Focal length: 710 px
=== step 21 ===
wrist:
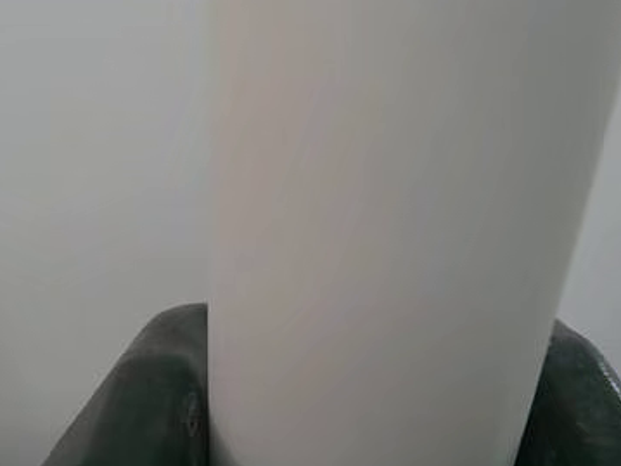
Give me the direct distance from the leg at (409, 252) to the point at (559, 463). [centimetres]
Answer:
2.4
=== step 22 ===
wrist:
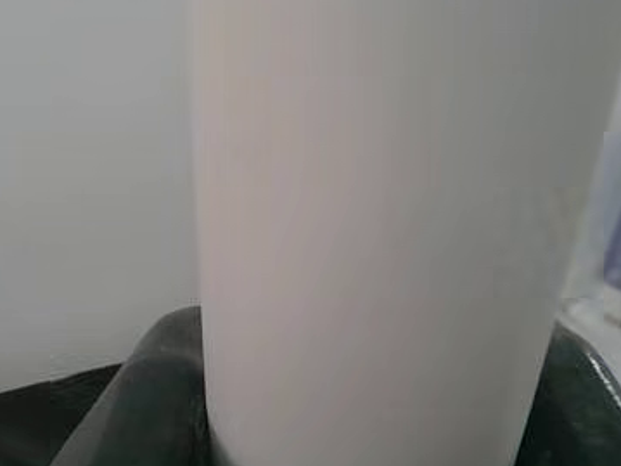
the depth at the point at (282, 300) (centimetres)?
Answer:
5.6
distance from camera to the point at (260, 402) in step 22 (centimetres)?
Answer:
5.9
